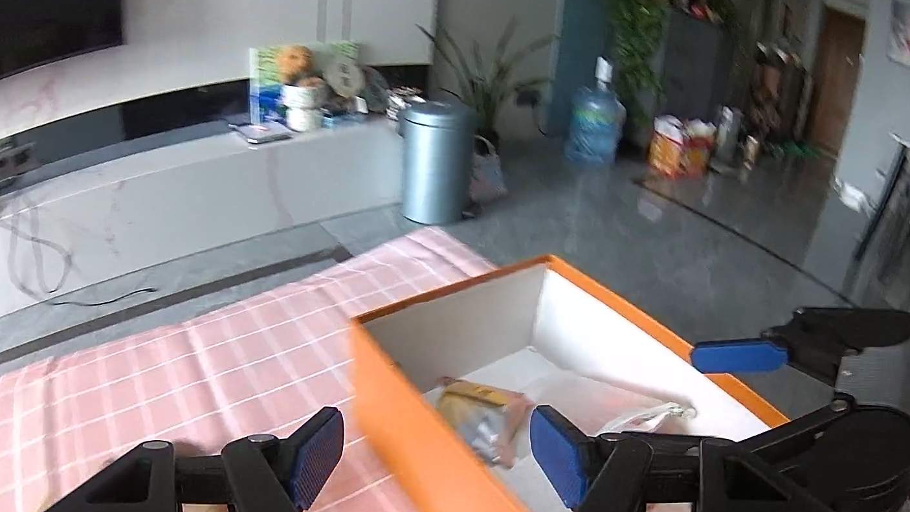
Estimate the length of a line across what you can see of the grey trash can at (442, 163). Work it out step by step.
Actual span ≈ 23.2 cm
Edge pixels: (404, 163), (472, 163)
Apparent span = 472 − 404 = 68 px
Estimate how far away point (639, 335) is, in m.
0.392
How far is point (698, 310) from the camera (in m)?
1.367
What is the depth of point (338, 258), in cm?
146.9
